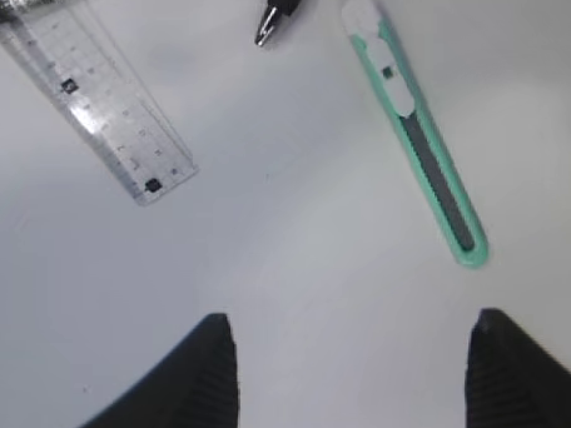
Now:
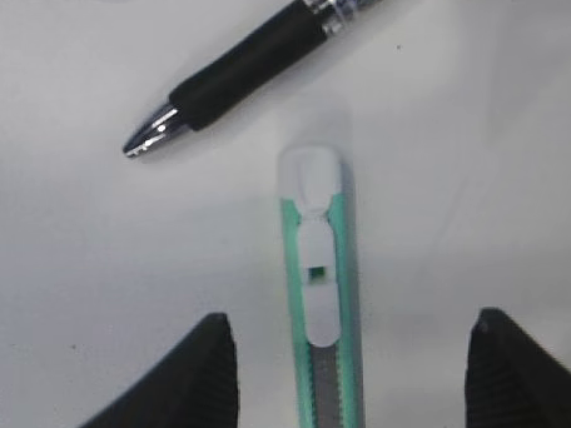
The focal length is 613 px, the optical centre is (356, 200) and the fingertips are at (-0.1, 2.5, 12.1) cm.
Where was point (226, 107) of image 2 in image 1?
out of view
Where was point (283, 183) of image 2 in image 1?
[347, 26]
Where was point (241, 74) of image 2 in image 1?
out of view
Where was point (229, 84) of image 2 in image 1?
out of view
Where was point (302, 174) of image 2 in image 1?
[356, 16]
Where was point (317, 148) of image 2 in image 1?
out of view
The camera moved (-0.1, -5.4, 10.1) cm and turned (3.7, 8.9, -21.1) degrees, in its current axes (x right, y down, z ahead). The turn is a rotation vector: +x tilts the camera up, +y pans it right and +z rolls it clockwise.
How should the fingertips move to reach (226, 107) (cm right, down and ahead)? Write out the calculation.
Match in image 1: out of view, so can't triangulate
Estimated depth ≈ 14.3 cm
Right of the camera = (x - centre x) · depth / focal length = (226 - 356) · 14.3 / 613 = -3.0 cm
Down from the camera = (y - centre y) · depth / focal length = (107 - 200) · 14.3 / 613 = -2.2 cm
From the fingertips = (right, down, depth) - fingertips = (-3.0, -2.2, 14.3) - (-0.1, 2.5, 12.1) = (-2.9, -4.7, 2.2) cm
If I closed now, would that point be between the fingertips? no
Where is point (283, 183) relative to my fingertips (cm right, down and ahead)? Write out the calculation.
Match in image 1: (347, 26)
Lens distortion: small
With the camera's turn undone = (347, 26) rotated by (-3.7, -8.9, 21.1) degrees = (310, 57)
Shift in y = 57 - 183 = -126 px
Pixels from centre = 57 - 200 = -143 px
Depth = (focal length · move down - pixels from centre · move ahead) / shift = (613 · (-5.4) - (-143) · 10.1) / (-126) = (-3310.2 - (-1444.3)) / (-126) = -1865.9 / (-126) = 14.8 cm
Right of the camera = (x - centre x) · depth / focal length = (283 - 356) · 14.8 / 613 = -1.8 cm
Down from the camera = (y - centre y) · depth / focal length = (183 - 200) · 14.8 / 613 = -0.4 cm
From the fingertips = (right, down, depth) - fingertips = (-1.8, -0.4, 14.8) - (-0.1, 2.5, 12.1) = (-1.7, -2.9, 2.7) cm
If I closed now, would that point be between the fingertips? no
